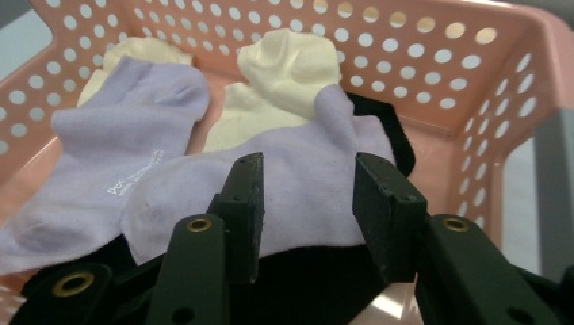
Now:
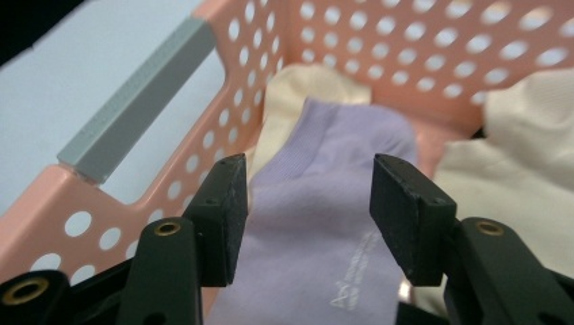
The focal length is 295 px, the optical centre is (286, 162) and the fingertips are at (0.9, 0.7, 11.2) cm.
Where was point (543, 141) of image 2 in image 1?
[264, 75]
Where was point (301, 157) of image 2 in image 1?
[110, 97]
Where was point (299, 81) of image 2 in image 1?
[135, 49]
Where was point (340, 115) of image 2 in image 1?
[153, 70]
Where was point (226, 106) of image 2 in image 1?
[54, 59]
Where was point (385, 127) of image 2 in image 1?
[182, 77]
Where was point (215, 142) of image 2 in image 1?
[46, 86]
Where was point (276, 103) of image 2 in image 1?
[111, 63]
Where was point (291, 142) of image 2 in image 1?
[104, 86]
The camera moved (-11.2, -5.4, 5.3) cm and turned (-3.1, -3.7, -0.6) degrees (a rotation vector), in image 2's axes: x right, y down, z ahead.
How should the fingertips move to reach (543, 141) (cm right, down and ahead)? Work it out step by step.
Same point in image 1: (264, 75)
Lens distortion: small
With the camera's turn undone = (264, 75) rotated by (3.1, 3.7, 0.6) degrees = (284, 57)
Shift in x = 284 - 543 = -259 px
Pixels from centre = 284 - 286 = -2 px
Depth = (focal length * move right - pixels from centre * move ahead) / shift = (295 * (-11.2) - (-2) * 5.3) / (-259) = (-3304 - (-10.6)) / (-259) = -3293.4 / (-259) = 12.7 cm
Right of the camera = (x - centre x) * depth / focal length = (543 - 286) * 12.7 / 295 = 11.1 cm
Down from the camera = (y - centre y) * depth / focal length = (141 - 162) * 12.7 / 295 = -0.9 cm
From the fingertips = (right, down, depth) - fingertips = (11.1, -0.9, 12.7) - (0.9, 0.7, 11.2) = (10.2, -1.6, 1.5) cm
Would closing now pinch that exact spot? no
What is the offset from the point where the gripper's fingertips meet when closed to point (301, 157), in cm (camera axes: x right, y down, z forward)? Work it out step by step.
Same point in image 1: (110, 97)
Lens distortion: small
With the camera's turn undone = (110, 97) rotated by (3.1, 3.7, 0.6) degrees = (134, 81)
Shift in x = 134 - 301 = -167 px
Pixels from centre = 134 - 286 = -152 px
Depth = (focal length * move right - pixels from centre * move ahead) / shift = (295 * (-11.2) - (-152) * 5.3) / (-167) = (-3304 - (-805.6)) / (-167) = -2498.4 / (-167) = 15.0 cm
Right of the camera = (x - centre x) * depth / focal length = (301 - 286) * 15.0 / 295 = 0.8 cm
Down from the camera = (y - centre y) * depth / focal length = (157 - 162) * 15.0 / 295 = -0.3 cm
From the fingertips = (right, down, depth) - fingertips = (0.8, -0.3, 15.0) - (0.9, 0.7, 11.2) = (-0.1, -1.0, 3.8) cm
Would closing now pinch that exact spot? no
